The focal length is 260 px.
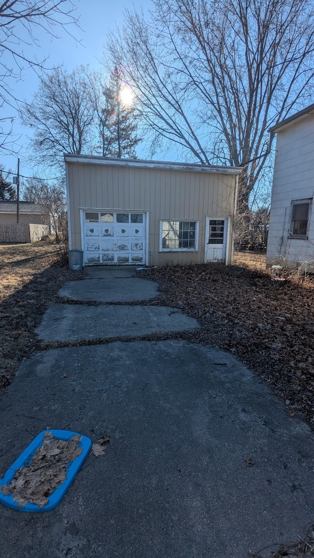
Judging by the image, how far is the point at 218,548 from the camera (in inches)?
51.8

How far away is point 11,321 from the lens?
13.7 ft

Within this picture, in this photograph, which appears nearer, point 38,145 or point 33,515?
point 33,515

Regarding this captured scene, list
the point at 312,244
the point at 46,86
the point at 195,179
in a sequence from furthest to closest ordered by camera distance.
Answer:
the point at 46,86, the point at 195,179, the point at 312,244

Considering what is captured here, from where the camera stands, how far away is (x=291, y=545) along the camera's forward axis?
4.36 ft

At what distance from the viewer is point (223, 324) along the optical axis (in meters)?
4.30

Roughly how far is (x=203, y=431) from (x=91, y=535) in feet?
3.34

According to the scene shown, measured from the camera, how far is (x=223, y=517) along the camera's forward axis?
1.46m

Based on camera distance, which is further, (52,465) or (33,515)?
(52,465)

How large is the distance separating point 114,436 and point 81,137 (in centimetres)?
2226

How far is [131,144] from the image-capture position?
65.5ft

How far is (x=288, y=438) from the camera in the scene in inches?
80.4

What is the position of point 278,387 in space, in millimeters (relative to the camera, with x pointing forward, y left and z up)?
(2678, -1229, -1100)

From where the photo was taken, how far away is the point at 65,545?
1314 mm

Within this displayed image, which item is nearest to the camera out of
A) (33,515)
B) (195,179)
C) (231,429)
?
(33,515)

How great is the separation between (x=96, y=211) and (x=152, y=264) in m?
2.88

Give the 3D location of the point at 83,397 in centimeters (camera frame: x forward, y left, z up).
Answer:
(246, 68, -111)

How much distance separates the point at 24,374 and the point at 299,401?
2.78 metres

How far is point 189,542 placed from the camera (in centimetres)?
134

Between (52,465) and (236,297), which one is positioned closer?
(52,465)

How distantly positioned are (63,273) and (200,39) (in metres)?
15.3

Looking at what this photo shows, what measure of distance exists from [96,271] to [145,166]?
4196 millimetres

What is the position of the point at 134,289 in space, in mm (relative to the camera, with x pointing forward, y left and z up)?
(6844, 578, -273)
